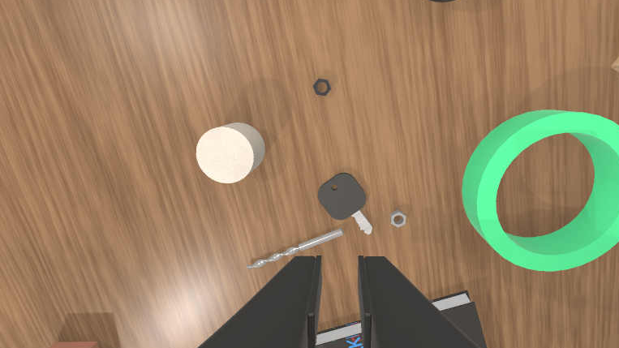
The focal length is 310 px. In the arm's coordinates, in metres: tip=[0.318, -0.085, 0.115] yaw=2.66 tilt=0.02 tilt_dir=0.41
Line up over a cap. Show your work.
Cap: at (229, 152)
Where the gripper would land: (342, 177)
Gap right in the picture ≈ -0.063 m
Gap up in the picture ≈ 0.020 m
Picture right, in the arm's axes = (cos(yaw), sin(yaw)) = (cos(2.66), sin(2.66)) = (-0.886, 0.463)
Picture up, in the arm's axes = (-sin(yaw), cos(yaw)) = (-0.463, -0.886)
Move = gap right × picture right + gap up × picture up = -0.063 × (-0.886, 0.463) + 0.020 × (-0.463, -0.886) = (0.047, -0.047) m
Goal = tip + move = (0.318, -0.085) + (0.047, -0.047) = (0.365, -0.132) m
Length of the move = √(0.047² + (-0.047)²) = 0.066 m
Already lined up (within 0.02 m)? 0.066 ≥ 0.02, so no
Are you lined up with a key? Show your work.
Key: at (345, 199)
Where the gripper would land: (342, 177)
Gap right in the picture ≈ 0.003 m
Gap up in the picture ≈ -0.016 m
Picture right, in the arm's axes = (cos(yaw), sin(yaw)) = (cos(2.66), sin(2.66)) = (-0.886, 0.463)
Picture up, in the arm's axes = (-sin(yaw), cos(yaw)) = (-0.463, -0.886)
Move = gap right × picture right + gap up × picture up = 0.003 × (-0.886, 0.463) + (-0.016) × (-0.463, -0.886) = (0.005, 0.016) m
Goal = tip + move = (0.318, -0.085) + (0.005, 0.016) = (0.323, -0.069) m
Length of the move = √(0.005² + 0.016²) = 0.017 m
Lined up (within 0.02 m)? 0.017 < 0.02, so yes
